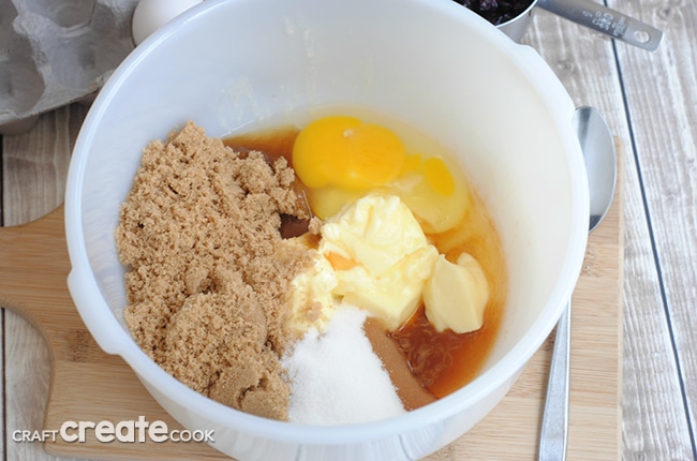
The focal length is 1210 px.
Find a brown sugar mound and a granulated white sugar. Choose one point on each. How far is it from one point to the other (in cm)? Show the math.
Brown sugar mound: at (212, 268), depth ≈ 47.7 cm
Granulated white sugar: at (339, 375), depth ≈ 46.0 cm
Gap across the image ≈ 6.4 cm
Depth gap = 47.7 − 46.0 = 1.7 cm
Distance = √(gap across the image² + depth gap²) = √(6.4² + 1.7²) = 6.6 cm
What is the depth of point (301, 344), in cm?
47.2
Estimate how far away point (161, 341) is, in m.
0.459
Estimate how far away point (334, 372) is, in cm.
46.2
